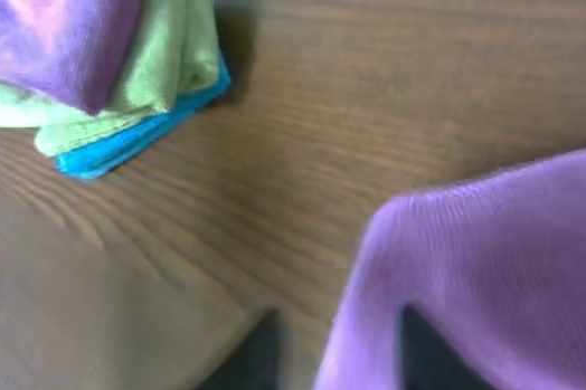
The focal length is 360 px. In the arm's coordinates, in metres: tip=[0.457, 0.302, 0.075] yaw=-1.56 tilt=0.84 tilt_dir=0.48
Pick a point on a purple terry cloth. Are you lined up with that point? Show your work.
Purple terry cloth: pixel (537, 256)
Going straight down, the gripper lands at: (413, 324)
Gap right in the image ≈ 0.052 m
Gap up in the image ≈ 0.025 m
Image right, in the arm's axes = (cos(yaw), sin(yaw)) = (cos(-1.56), sin(-1.56)) = (0.011, -1.000)
Image up, in the arm's axes = (-sin(yaw), cos(yaw)) = (1.000, 0.011)
Move = gap right × image right + gap up × image up = 0.052 × (0.011, -1.000) + 0.025 × (1.000, 0.011) = (0.026, -0.052) m
New position = tip + move = (0.457, 0.302) + (0.026, -0.052) = (0.483, 0.250) m
Distance to move = √(0.026² + (-0.052)²) = 0.058 m
Lined up (within 0.02 m)? 0.058 ≥ 0.02, so no
